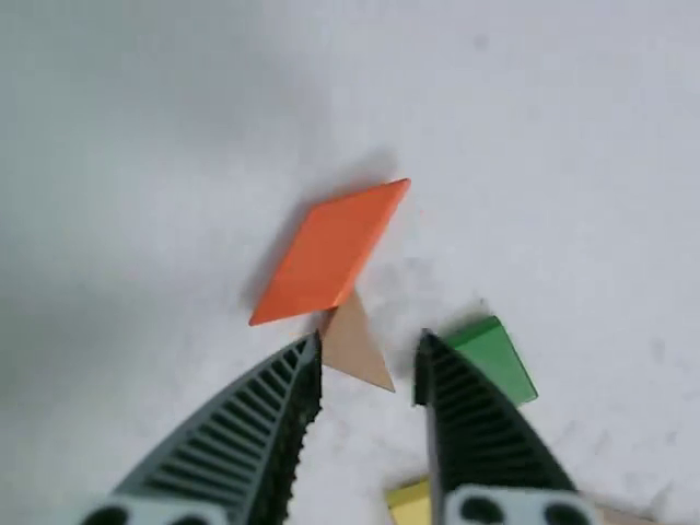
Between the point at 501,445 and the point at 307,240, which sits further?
the point at 307,240

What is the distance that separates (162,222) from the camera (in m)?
0.18

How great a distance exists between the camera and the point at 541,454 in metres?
0.09

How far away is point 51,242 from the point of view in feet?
0.58

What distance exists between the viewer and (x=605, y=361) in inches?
7.76

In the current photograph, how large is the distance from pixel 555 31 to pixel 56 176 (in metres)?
0.18

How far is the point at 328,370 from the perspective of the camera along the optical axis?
0.611 ft

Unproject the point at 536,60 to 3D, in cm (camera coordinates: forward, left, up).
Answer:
(17.3, -6.9, 6.8)

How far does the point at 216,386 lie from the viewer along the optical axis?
0.19 m

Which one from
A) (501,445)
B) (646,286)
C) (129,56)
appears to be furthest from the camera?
(646,286)

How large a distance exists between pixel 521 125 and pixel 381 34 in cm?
5.9

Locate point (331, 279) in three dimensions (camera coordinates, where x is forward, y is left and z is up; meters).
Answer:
(0.163, 0.002, -0.008)

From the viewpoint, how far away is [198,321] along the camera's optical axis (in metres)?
0.19

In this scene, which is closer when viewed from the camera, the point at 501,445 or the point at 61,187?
the point at 501,445

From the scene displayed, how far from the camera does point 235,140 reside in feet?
0.57

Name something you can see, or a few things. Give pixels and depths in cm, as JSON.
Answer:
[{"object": "small tan triangle", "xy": [357, 345], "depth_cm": 18.5}, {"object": "orange parallelogram", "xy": [331, 251], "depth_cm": 16.7}]

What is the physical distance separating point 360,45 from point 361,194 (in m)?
0.05

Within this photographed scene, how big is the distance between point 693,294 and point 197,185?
7.60 inches
